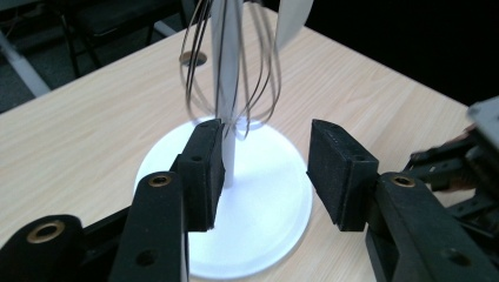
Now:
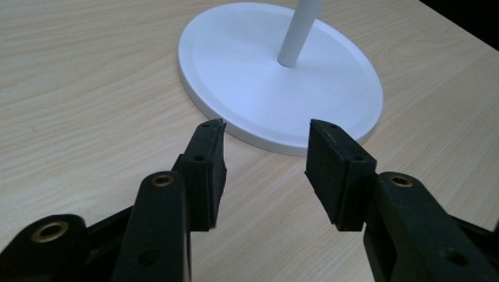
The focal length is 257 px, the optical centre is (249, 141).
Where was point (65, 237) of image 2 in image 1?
on the gripper
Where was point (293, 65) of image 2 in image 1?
[232, 184]
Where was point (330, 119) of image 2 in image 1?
[267, 234]
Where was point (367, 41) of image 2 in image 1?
[300, 120]
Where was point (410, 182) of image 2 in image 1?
on the gripper
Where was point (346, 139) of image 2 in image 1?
on the gripper
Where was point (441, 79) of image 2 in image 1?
[370, 140]
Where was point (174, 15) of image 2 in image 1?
[127, 157]
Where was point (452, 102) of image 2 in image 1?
[380, 165]
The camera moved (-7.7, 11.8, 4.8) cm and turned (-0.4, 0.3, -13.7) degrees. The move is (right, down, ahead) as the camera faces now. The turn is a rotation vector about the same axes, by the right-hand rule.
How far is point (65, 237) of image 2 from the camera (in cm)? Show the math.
In image 1: it moves with the camera, so can't triangulate
Estimated depth ≈ 5.6 cm
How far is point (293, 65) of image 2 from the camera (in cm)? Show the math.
In image 1: (232, 184)
Lens distortion: small
Without the rotation = (232, 184) rotated by (0.4, -0.3, 13.7) degrees = (221, 177)
Shift in y = 177 − 65 = 112 px
Pixels from centre = 177 − 141 = 36 px
Depth = (focal length × move down − pixels from centre × move ahead) ÷ shift = (257 × 11.8 − 36 × 4.8) ÷ 112 = (3032.6 − 172.8) ÷ 112 = 2859.8 ÷ 112 = 25.5 cm
